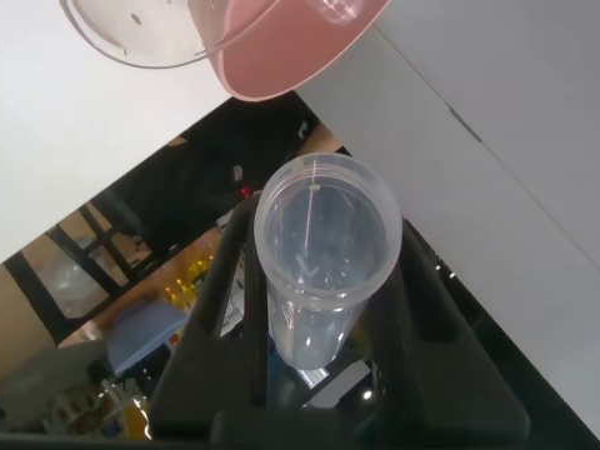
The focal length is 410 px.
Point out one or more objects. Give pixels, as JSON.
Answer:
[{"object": "tube", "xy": [329, 238]}]

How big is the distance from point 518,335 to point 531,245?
0.225 m

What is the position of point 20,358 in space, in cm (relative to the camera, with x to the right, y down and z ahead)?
(-116.5, 55.5, 161.8)

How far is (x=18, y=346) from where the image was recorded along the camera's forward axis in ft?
5.125

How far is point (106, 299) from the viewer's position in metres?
0.867

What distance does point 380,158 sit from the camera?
62.9cm

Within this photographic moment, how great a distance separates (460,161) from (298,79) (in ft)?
0.849

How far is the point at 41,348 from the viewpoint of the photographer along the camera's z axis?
5.448 feet

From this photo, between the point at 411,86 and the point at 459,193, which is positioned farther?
the point at 459,193

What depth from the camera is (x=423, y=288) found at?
90 millimetres

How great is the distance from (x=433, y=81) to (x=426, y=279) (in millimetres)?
370

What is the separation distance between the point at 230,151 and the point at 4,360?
136.6 cm

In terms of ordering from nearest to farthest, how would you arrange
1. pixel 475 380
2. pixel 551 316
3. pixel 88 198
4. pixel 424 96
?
1. pixel 475 380
2. pixel 88 198
3. pixel 424 96
4. pixel 551 316

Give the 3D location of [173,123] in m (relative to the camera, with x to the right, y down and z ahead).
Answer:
(-0.114, -0.091, 0.359)

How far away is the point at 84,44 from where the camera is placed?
225 millimetres

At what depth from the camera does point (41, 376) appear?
1791 millimetres

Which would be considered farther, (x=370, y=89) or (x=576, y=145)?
(x=370, y=89)

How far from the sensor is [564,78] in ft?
0.964
